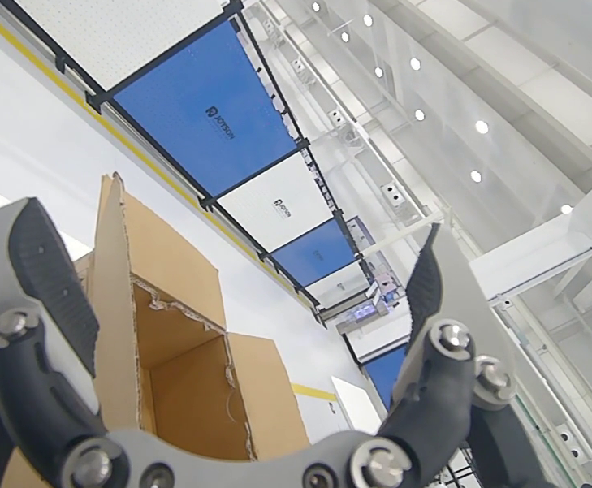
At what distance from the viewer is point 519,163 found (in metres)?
8.051

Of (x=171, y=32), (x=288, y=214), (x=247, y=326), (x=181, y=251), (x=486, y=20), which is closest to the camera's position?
(x=181, y=251)

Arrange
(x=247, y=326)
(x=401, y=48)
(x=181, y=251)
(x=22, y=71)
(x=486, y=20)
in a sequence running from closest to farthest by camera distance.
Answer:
(x=181, y=251) < (x=22, y=71) < (x=247, y=326) < (x=486, y=20) < (x=401, y=48)

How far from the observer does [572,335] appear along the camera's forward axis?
348.17 inches

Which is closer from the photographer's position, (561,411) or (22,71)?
(22,71)

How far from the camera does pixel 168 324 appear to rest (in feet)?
1.840

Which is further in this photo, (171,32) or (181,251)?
(171,32)

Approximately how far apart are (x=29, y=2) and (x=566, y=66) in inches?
325.79

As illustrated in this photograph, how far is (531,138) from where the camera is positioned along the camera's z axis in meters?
7.741

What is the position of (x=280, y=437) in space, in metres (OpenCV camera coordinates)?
(-0.024, 0.295, 0.616)

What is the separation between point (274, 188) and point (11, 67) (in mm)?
2371

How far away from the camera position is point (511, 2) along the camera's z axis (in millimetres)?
7214

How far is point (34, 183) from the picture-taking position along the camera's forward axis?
1456mm

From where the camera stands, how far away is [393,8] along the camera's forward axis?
8777 mm

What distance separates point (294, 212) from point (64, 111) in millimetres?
2506

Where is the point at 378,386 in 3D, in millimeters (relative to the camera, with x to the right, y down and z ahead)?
(1367, 2402, 7008)

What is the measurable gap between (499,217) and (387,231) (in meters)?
2.310

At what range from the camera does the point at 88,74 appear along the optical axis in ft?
7.046

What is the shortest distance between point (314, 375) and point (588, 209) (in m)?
5.376

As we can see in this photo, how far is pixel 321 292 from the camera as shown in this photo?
5.883 meters

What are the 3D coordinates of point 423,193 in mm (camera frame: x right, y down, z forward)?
(2838, -1144, 9085)

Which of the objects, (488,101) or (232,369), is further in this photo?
(488,101)

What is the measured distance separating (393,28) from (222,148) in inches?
305.25
